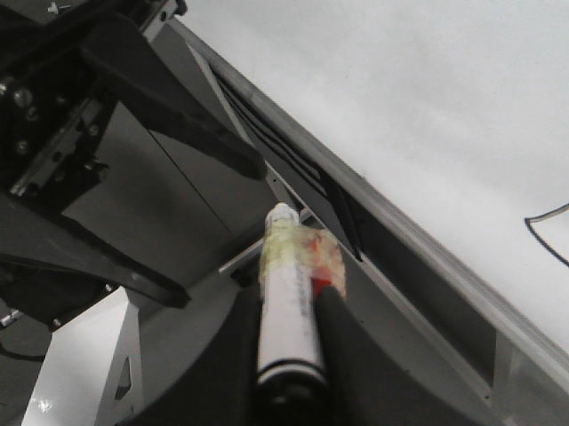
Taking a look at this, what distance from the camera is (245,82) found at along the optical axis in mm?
530

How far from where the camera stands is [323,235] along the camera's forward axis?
14.2cm

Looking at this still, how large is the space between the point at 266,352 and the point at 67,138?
0.131 m

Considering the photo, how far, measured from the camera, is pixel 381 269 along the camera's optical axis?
77.6 cm

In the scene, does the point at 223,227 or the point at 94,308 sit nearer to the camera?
the point at 94,308

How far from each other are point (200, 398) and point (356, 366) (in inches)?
1.08

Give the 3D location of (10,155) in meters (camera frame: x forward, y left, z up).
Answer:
(0.152, 0.096, 0.017)

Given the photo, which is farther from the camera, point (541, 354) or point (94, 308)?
point (94, 308)

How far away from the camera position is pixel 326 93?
1.290 ft

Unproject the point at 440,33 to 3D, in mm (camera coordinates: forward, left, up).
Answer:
(276, -96, 107)

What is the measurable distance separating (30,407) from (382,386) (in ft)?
1.892

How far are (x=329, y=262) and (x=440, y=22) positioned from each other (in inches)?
8.34

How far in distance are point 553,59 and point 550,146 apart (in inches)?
1.76

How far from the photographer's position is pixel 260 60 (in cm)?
48.7

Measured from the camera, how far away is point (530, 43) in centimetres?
23.1

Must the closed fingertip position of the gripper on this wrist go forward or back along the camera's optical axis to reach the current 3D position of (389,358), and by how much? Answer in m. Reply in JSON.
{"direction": "back", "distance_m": 0.037}

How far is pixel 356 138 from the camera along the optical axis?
367mm

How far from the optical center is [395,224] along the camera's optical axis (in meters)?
0.334

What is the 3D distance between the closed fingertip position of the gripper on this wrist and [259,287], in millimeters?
12

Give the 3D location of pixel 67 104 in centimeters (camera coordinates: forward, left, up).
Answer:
(17.0, 8.6, 3.9)

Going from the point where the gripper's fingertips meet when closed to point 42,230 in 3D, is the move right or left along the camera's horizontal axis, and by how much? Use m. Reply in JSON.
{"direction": "left", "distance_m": 0.084}

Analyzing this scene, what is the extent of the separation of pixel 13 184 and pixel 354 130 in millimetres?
267

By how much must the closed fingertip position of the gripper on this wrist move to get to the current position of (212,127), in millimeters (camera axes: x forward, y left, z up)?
(40, 28, 60)

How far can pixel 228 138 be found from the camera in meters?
0.158

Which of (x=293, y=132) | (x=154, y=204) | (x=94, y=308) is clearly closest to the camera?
(x=293, y=132)

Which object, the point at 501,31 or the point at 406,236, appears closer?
the point at 501,31

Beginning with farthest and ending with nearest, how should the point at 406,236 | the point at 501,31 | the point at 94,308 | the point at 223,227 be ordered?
1. the point at 223,227
2. the point at 94,308
3. the point at 406,236
4. the point at 501,31
